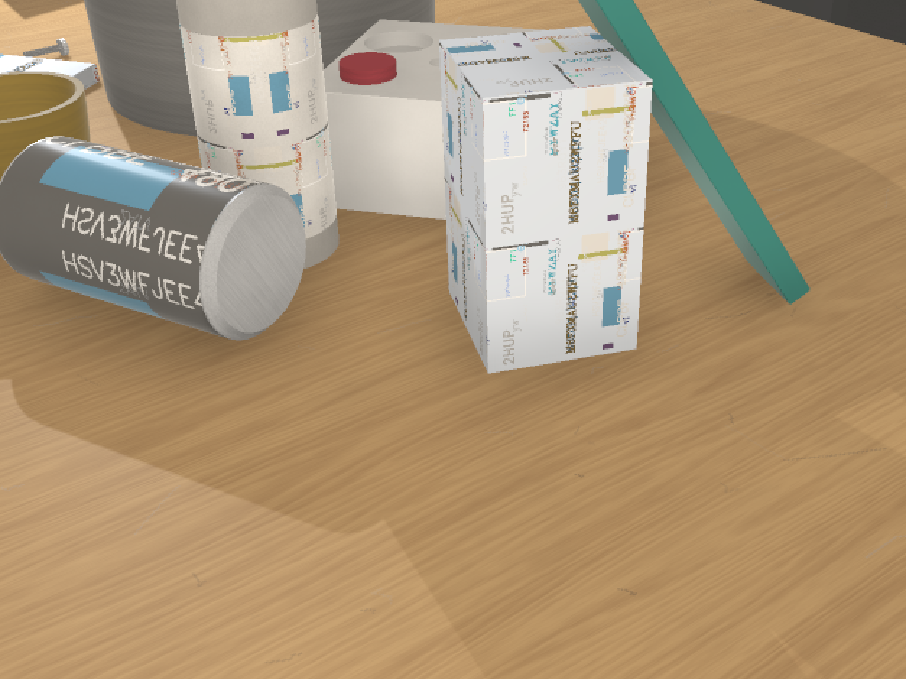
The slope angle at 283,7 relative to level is 90 degrees.
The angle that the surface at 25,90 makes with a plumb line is 3 degrees.
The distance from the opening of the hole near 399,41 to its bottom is 0.8 cm.
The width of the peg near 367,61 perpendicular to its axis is 2.9 cm.
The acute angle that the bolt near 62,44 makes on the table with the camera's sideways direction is 39 degrees.
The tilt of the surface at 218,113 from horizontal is 90 degrees.
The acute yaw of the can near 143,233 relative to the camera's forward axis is 59 degrees.
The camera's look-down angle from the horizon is 33 degrees.
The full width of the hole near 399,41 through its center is 3.8 cm.
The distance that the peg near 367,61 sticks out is 0.7 cm.
